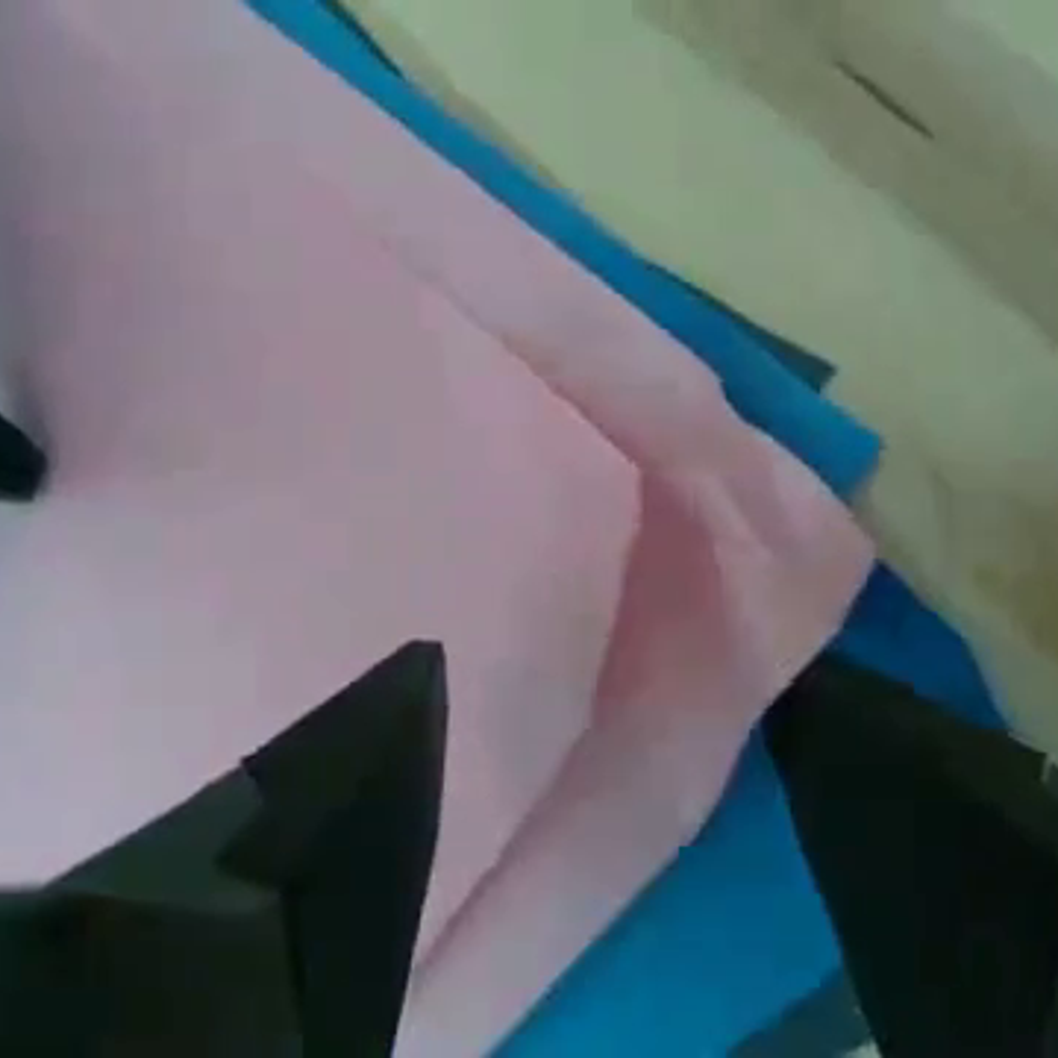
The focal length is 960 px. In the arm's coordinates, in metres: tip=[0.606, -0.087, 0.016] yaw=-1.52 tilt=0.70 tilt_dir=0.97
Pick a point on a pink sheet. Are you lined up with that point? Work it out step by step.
Pink sheet: at (392, 445)
Spot straight below the gripper: (666, 686)
Gap right in the picture ≈ -0.041 m
Gap up in the picture ≈ 0.032 m
Picture right, in the arm's axes = (cos(yaw), sin(yaw)) = (cos(-1.52), sin(-1.52)) = (0.051, -0.999)
Picture up, in the arm's axes = (-sin(yaw), cos(yaw)) = (0.999, 0.051)
Move = gap right * picture right + gap up * picture up = -0.041 * (0.051, -0.999) + 0.032 * (0.999, 0.051) = (0.030, 0.043) m
Goal = tip + move = (0.606, -0.087) + (0.030, 0.043) = (0.636, -0.044) m
Length of the move = sqrt(0.030^2 + 0.043^2) = 0.052 m
Lined up (within 0.02 m)? 0.052 >= 0.02, so no
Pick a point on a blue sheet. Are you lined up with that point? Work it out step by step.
Blue sheet: at (718, 950)
Spot straight below the gripper: (666, 686)
Gap right in the picture ≈ 0.006 m
Gap up in the picture ≈ -0.031 m
Picture right, in the arm's axes = (cos(yaw), sin(yaw)) = (cos(-1.52), sin(-1.52)) = (0.051, -0.999)
Picture up, in the arm's axes = (-sin(yaw), cos(yaw)) = (0.999, 0.051)
Move = gap right * picture right + gap up * picture up = 0.006 * (0.051, -0.999) + (-0.031) * (0.999, 0.051) = (-0.031, -0.008) m
Goal = tip + move = (0.606, -0.087) + (-0.031, -0.008) = (0.575, -0.095) m
Length of the move = sqrt((-0.031)^2 + (-0.008)^2) = 0.032 m
Lined up (within 0.02 m)? 0.032 >= 0.02, so no
